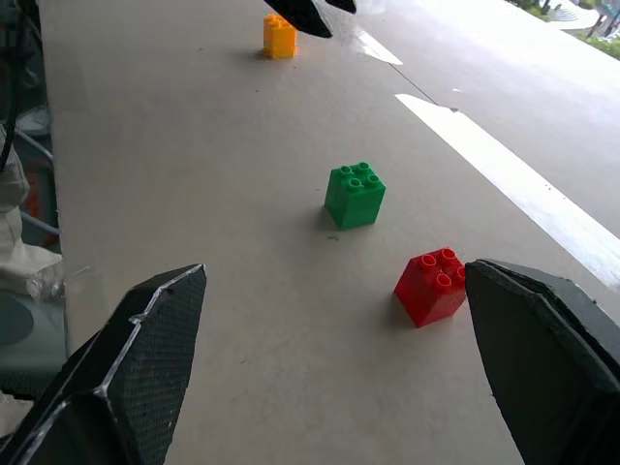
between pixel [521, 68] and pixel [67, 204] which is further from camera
Pixel [521, 68].
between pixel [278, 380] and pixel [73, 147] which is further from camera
Pixel [73, 147].
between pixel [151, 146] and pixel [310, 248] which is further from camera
Pixel [151, 146].
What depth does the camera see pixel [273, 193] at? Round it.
0.31 m.
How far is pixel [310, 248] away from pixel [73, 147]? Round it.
0.22 m.
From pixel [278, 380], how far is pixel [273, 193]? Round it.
0.15 m.
